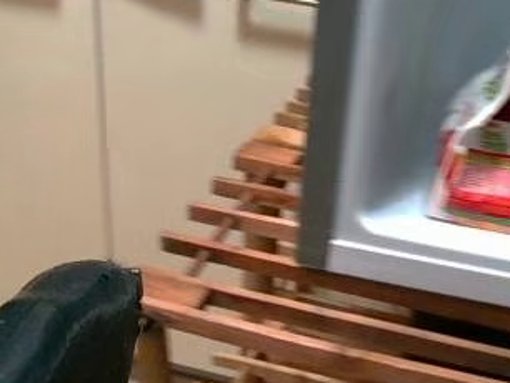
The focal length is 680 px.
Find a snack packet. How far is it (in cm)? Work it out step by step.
Location: (492, 145)
Edge pixels: (483, 228), (503, 58)
Size in pixels = √((503 − 483)² + (228 − 58)²) = 171 px
True size ≈ 10.3 cm
Distance from the camera = focal length × true size / size in pixels = 680 × 10.3 / 171 = 41.0 cm
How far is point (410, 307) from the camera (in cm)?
42.0
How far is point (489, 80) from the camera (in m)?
0.413
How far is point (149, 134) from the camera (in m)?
0.912
